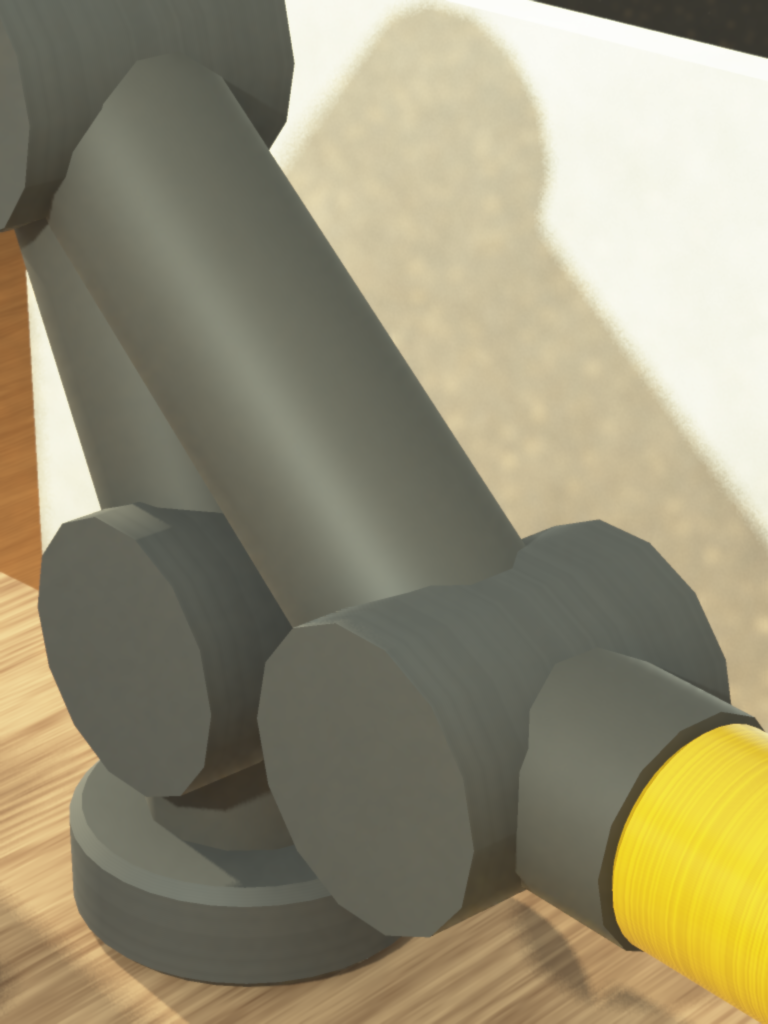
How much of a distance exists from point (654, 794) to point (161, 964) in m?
0.216

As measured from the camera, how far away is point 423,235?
3.330 ft

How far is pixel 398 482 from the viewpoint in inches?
28.17

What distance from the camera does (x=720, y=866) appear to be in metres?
0.634

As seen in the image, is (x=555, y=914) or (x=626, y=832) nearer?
(x=626, y=832)

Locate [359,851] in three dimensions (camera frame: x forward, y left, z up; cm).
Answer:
(70.7, 0.6, -8.8)

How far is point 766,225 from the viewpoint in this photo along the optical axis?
2.961ft

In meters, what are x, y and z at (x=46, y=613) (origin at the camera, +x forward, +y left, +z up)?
(0.814, 0.100, -0.030)

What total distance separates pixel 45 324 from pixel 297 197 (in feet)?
0.287

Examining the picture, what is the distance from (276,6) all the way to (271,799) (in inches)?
9.12

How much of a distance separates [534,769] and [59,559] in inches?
7.47

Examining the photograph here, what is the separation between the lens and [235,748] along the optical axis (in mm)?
775

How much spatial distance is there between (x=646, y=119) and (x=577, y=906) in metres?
0.343

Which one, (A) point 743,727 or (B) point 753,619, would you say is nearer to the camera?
(A) point 743,727

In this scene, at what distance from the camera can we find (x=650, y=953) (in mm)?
665

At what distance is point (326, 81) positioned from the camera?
1025mm

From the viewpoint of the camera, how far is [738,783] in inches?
25.38

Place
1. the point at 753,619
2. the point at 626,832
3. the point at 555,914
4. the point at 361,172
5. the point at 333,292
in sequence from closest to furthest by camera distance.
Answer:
the point at 626,832
the point at 333,292
the point at 555,914
the point at 753,619
the point at 361,172

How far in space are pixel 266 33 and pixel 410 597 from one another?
189 mm

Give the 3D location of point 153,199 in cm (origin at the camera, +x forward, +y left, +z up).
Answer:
(74.8, 6.3, 8.5)

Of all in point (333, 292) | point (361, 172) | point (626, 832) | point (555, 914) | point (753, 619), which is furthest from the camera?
point (361, 172)

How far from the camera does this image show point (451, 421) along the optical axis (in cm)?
103.6

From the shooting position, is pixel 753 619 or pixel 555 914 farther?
pixel 753 619
